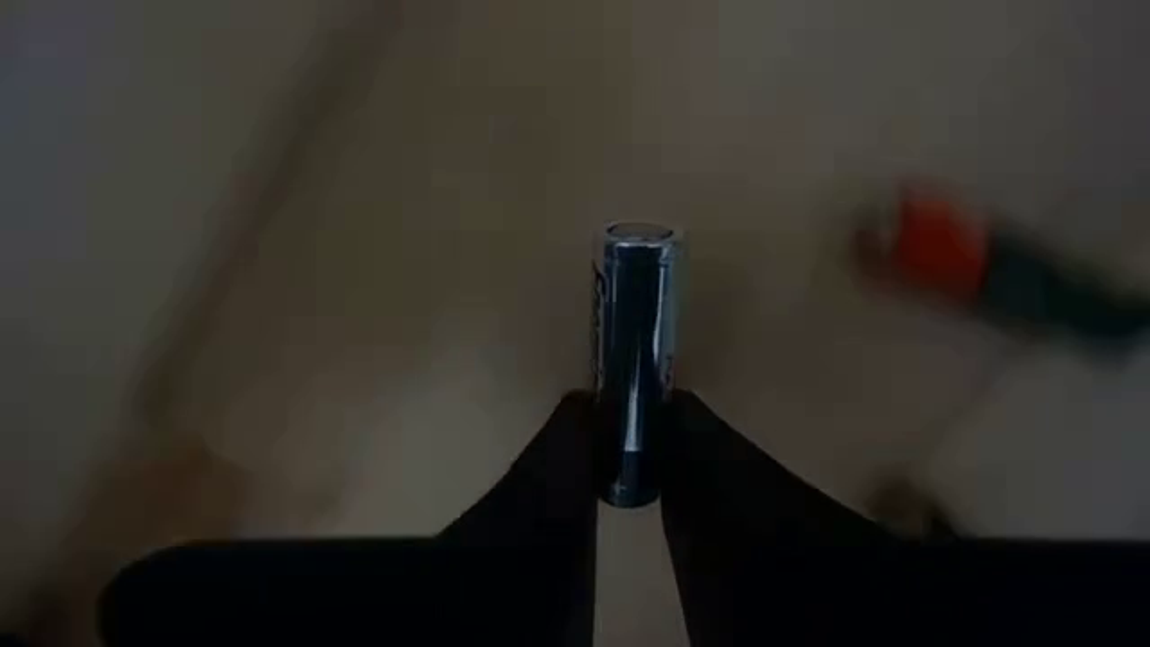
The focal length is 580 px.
Q1. Quick question, how long is the silver-grey battery @ <640, 245> (cm)?
A1. Roughly 4.5 centimeters.

Q2. Grasp planning: width of the silver-grey battery @ <640, 245> (cm)?
A2. Roughly 1.3 centimeters.

Q3. How far does the camera sit from the silver-grey battery @ <640, 245> (cm)?
A3. Roughly 8.2 centimeters.

